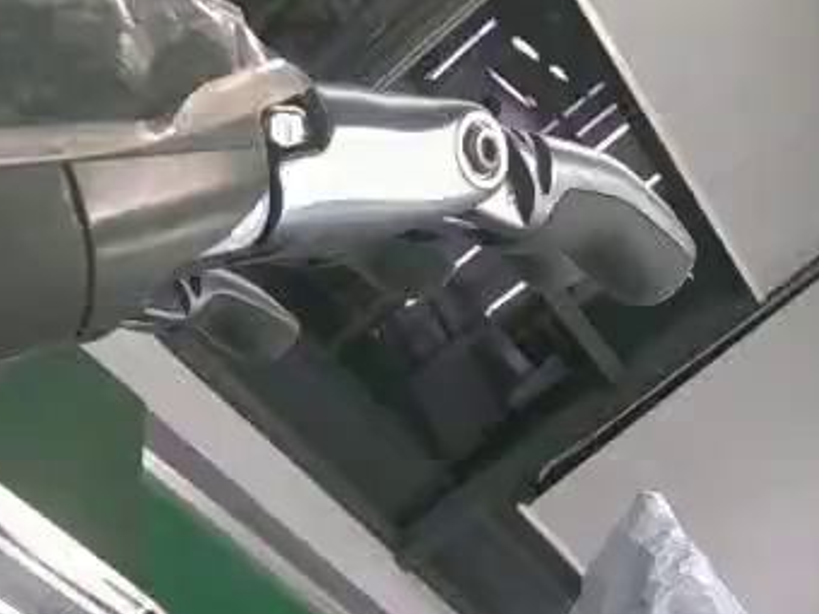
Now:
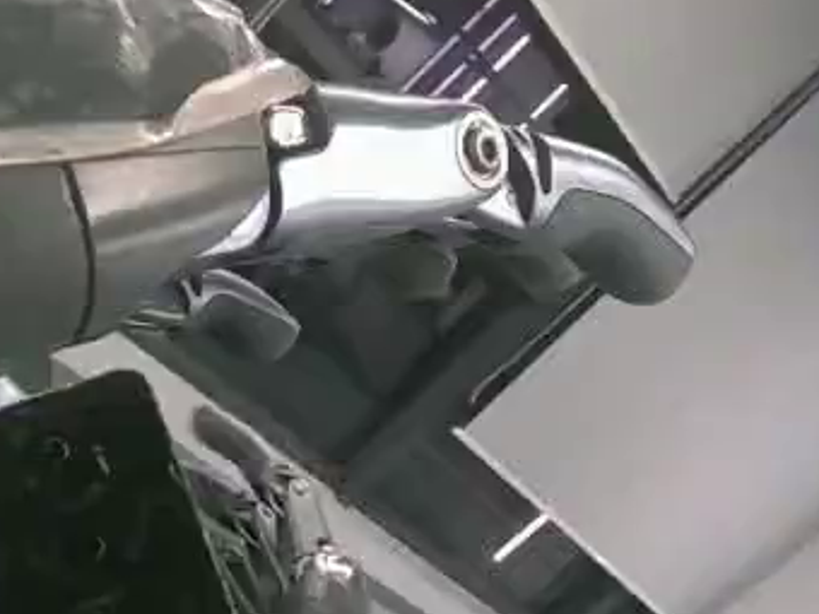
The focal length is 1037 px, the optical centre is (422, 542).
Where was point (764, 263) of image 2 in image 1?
out of view
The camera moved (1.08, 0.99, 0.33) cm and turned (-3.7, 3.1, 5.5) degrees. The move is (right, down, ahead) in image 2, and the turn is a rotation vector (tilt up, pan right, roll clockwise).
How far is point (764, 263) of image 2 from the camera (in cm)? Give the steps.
Match in image 1: out of view, so can't triangulate
Depth by eye ~ 289.1 cm
